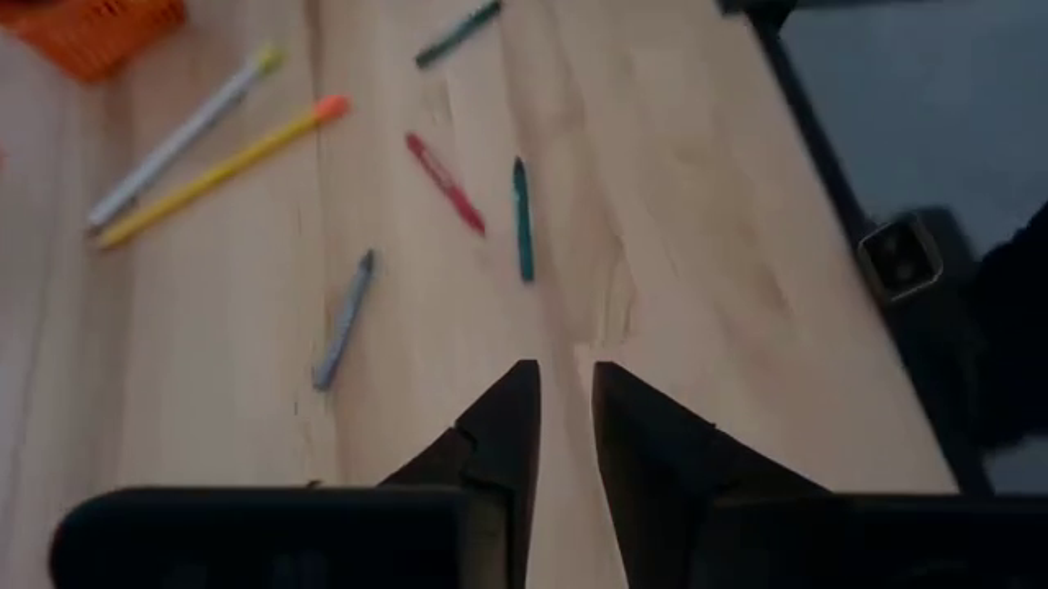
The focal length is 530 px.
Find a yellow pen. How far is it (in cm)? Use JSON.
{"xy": [148, 215], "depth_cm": 32.5}
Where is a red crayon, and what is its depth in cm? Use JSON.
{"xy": [446, 182], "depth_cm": 34.7}
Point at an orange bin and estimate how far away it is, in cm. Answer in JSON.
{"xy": [89, 33], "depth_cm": 33.9}
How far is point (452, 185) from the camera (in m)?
0.346
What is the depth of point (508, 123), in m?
0.369
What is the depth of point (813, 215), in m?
0.357
